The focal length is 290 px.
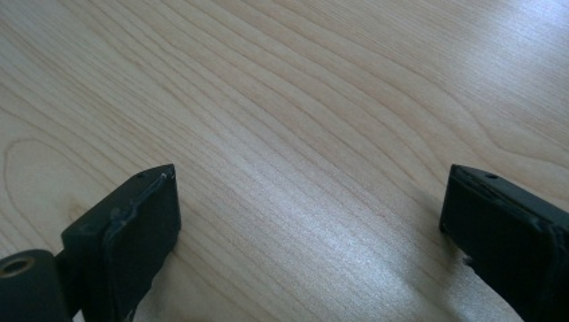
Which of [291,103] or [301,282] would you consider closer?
[301,282]

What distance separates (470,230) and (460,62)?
0.309 feet

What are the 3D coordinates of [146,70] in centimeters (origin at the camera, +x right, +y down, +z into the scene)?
(-6.3, -4.1, 13.3)

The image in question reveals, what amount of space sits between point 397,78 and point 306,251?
0.086 metres

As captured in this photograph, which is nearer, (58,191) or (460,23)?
(58,191)

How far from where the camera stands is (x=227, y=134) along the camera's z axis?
0.117 m

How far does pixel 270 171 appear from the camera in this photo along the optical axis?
0.360 feet

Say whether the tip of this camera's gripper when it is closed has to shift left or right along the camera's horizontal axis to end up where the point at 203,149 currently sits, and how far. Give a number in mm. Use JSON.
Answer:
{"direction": "left", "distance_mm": 40}

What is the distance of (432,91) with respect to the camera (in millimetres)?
126

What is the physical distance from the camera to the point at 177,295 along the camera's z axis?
91 millimetres

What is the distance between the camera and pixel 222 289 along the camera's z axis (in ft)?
0.300

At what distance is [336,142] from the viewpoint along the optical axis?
0.378 feet

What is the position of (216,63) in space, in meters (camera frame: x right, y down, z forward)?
(-0.031, -0.045, 0.135)

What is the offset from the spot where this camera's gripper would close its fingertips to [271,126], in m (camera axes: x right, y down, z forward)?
(-0.014, -0.020, 0.006)

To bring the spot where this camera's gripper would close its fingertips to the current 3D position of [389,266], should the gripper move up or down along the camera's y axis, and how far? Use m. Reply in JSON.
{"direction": "down", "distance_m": 0.028}

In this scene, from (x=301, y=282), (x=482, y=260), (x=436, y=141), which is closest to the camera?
(x=482, y=260)

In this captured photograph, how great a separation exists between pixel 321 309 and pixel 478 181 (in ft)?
0.187

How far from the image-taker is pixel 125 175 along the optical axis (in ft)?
0.357

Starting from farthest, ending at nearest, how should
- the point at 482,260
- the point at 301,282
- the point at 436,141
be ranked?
the point at 436,141, the point at 301,282, the point at 482,260

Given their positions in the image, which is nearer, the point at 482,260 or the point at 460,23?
the point at 482,260

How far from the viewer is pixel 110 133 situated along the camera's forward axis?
0.118 m

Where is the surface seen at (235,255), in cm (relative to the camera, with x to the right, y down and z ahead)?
(-1.6, 3.1, 9.6)

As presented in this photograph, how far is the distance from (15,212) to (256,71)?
0.106 m

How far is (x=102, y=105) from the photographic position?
12.4 centimetres

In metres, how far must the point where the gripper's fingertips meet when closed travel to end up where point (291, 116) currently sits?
0.027

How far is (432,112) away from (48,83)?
168 mm

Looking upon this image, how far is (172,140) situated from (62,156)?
0.043 m
